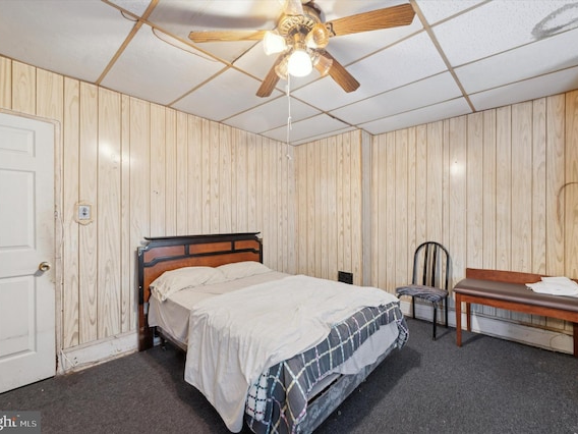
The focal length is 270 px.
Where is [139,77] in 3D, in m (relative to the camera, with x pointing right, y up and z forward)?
(-1.32, 1.23, 2.42)

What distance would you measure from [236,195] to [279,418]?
9.21 ft

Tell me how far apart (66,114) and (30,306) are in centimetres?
167

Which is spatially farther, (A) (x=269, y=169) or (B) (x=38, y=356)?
(A) (x=269, y=169)

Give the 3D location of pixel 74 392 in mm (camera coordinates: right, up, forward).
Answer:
(-1661, -1365, 2139)

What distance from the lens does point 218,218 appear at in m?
3.57

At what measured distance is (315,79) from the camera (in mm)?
2400

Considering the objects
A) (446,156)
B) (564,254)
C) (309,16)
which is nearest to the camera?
(309,16)

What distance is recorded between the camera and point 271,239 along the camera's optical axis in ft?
13.9

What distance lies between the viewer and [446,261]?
3.32 metres

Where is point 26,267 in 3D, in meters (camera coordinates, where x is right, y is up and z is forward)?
(-2.15, -0.41, 2.27)

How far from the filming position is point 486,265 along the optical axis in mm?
3043

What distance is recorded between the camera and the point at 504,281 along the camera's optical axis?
288 centimetres

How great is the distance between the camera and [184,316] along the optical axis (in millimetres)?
2270

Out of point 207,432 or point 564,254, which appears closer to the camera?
point 207,432

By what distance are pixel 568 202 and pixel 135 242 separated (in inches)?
173

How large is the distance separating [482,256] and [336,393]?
2469 millimetres

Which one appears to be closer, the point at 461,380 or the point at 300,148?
the point at 461,380

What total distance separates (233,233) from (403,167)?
8.24ft

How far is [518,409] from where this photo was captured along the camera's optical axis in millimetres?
1842

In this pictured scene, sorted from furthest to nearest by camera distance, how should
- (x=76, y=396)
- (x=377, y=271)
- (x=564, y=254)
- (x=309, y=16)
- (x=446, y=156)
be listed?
(x=377, y=271), (x=446, y=156), (x=564, y=254), (x=76, y=396), (x=309, y=16)

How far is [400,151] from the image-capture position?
3714mm

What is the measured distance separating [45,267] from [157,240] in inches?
35.1
